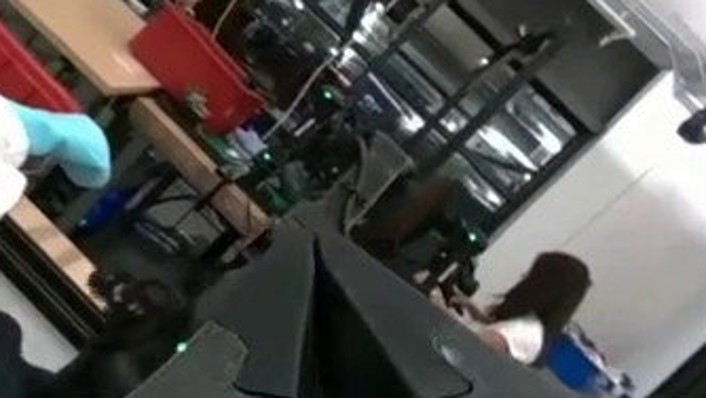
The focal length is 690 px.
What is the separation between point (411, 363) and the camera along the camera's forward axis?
0.07 metres

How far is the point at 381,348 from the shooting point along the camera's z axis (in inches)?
2.80

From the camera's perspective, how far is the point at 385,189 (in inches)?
29.01

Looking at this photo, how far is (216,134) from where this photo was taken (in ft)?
7.43

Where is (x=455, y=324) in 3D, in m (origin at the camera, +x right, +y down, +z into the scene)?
(0.011, 0.013, 0.077)

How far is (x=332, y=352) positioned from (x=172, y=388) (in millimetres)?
31

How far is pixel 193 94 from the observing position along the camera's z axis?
2190 millimetres

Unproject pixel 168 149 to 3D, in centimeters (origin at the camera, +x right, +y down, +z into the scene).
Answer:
(-55.3, -14.7, 198.6)

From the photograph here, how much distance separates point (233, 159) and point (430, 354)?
215.0 centimetres

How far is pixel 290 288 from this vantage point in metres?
0.08

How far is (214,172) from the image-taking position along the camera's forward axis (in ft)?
6.59

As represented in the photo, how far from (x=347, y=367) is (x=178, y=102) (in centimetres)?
220.4

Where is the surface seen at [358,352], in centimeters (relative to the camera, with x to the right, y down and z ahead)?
(0.0, 1.7, 7.9)

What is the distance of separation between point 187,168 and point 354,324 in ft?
6.49

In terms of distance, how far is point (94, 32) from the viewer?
6.501 feet

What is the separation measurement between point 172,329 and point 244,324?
49.0 centimetres

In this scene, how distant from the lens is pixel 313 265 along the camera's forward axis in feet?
0.31
